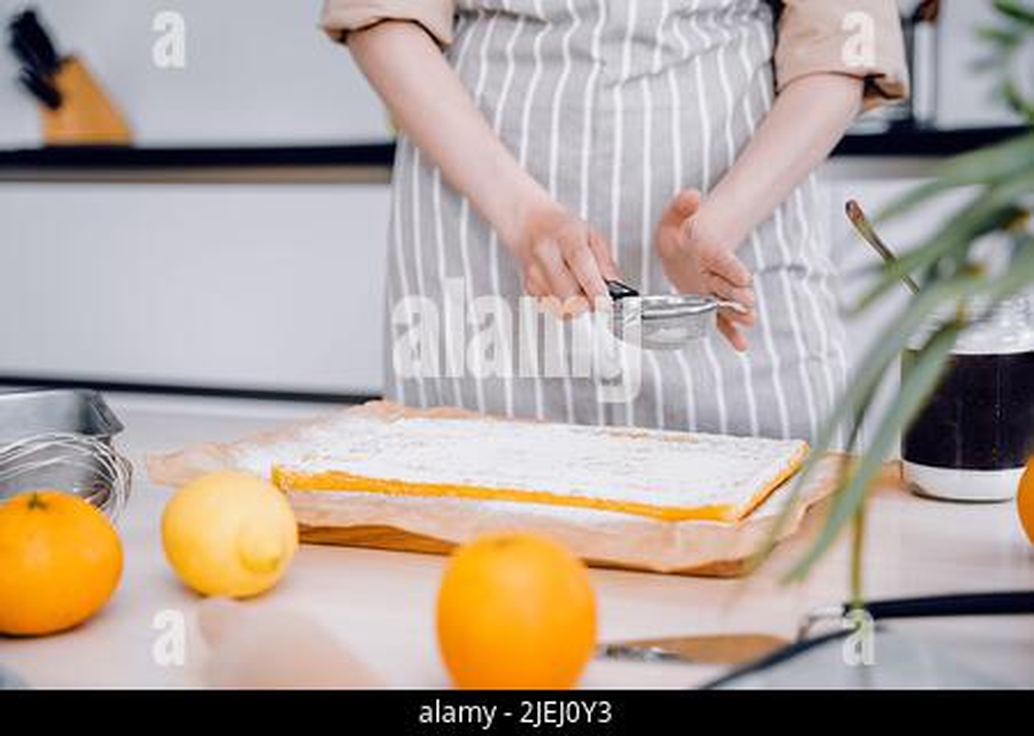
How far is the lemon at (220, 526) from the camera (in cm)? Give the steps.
Edges: (159, 532), (298, 532)
Physical size ≈ 8.2 cm
Apparent size = 298 - 159 = 139 px
Focal length ≈ 1230 px
Distance = focal length * physical size / apparent size = 1230 * 8.2 / 139 = 72.6 cm
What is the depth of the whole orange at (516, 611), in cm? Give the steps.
Edges: (434, 611), (597, 611)
Physical size ≈ 7.4 cm
Apparent size = 597 - 434 = 163 px
Distance = focal length * physical size / apparent size = 1230 * 7.4 / 163 = 55.8 cm
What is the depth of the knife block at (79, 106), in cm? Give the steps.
Edges: (41, 129), (131, 129)
Physical size ≈ 21.2 cm
Apparent size = 131 - 41 = 90 px
Distance = focal length * physical size / apparent size = 1230 * 21.2 / 90 = 289.7 cm
